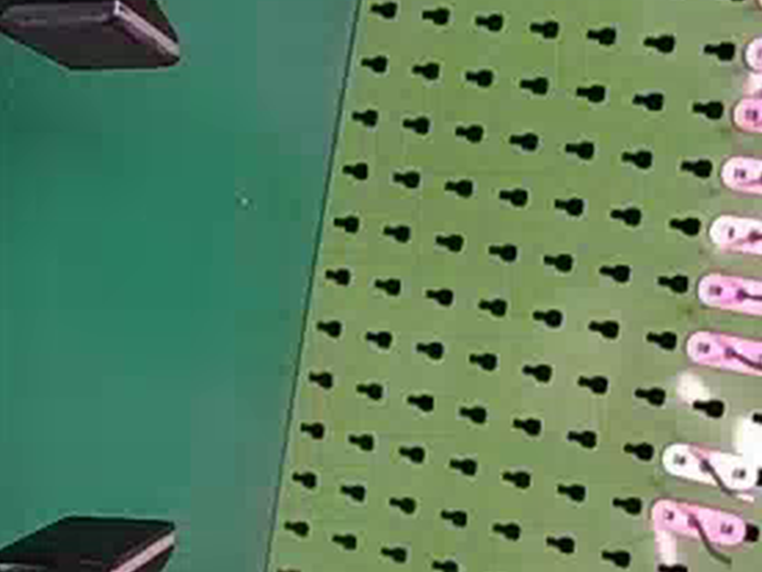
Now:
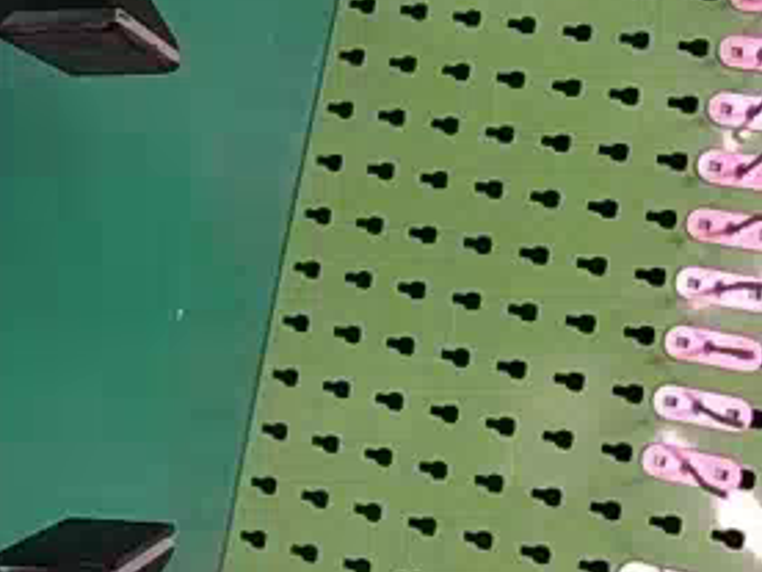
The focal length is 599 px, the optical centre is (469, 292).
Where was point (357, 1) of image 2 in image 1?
out of view
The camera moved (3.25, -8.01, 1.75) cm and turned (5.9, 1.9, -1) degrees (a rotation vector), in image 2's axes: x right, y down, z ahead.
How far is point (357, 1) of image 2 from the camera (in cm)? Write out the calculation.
In image 1: out of view, so can't triangulate
Depth by eye ≈ 53.1 cm
